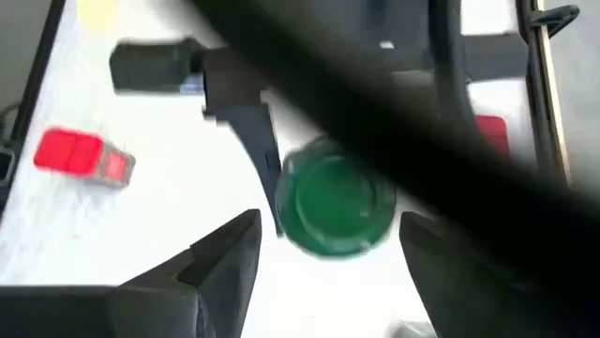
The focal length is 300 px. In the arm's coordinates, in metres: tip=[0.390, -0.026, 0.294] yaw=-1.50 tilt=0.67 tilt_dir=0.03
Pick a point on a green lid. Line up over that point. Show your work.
Green lid: pixel (334, 203)
Where the gripper would land: (331, 223)
Gap right in the image: about 0.000 m
Gap up in the image: about 0.007 m
Image right, in the arm's axes = (cos(yaw), sin(yaw)) = (cos(-1.50), sin(-1.50)) = (0.071, -0.997)
Image up, in the arm's axes = (-sin(yaw), cos(yaw)) = (0.997, 0.071)
Move = gap right * image right + gap up * image up = 0.000 * (0.071, -0.997) + 0.007 * (0.997, 0.071) = (0.007, 0.000) m
Target = tip + move = (0.390, -0.026) + (0.007, 0.000) = (0.397, -0.026) m
Length of the move = sqrt(0.007^2 + 0.000^2) = 0.007 m
Lined up before moving (within 0.02 m)? 0.007 < 0.02, so yes
